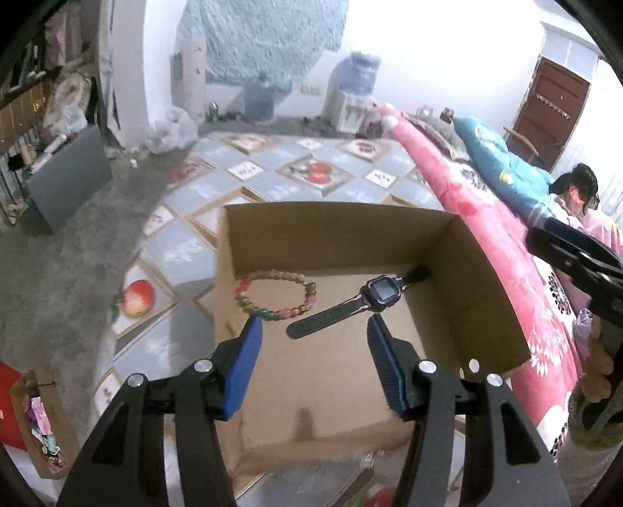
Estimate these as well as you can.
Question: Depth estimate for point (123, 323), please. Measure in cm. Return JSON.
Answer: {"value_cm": 22.2}

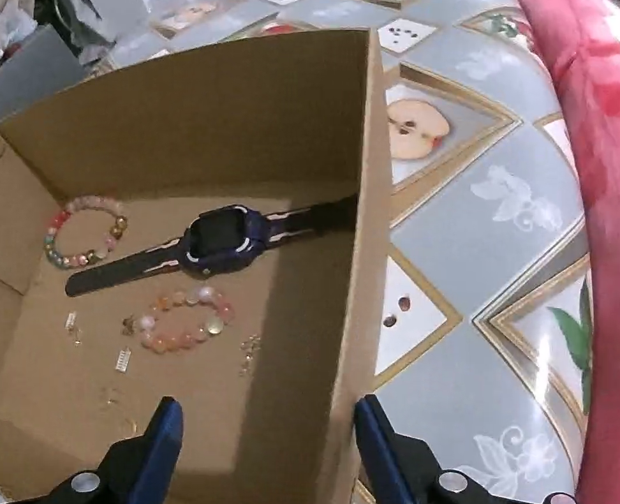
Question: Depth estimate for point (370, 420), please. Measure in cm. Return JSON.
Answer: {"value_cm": 9.6}

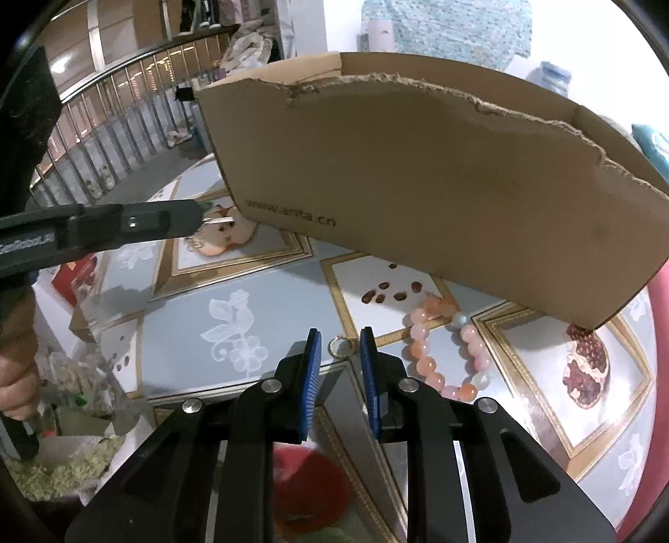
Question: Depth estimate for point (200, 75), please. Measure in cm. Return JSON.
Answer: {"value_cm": 160.2}

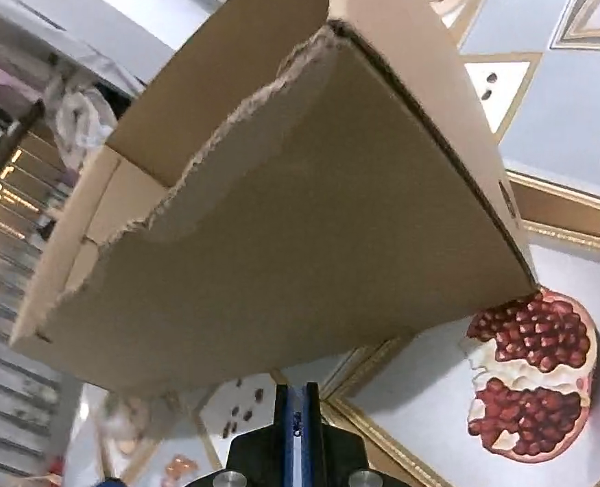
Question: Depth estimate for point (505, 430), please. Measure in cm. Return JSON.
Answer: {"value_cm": 11.2}

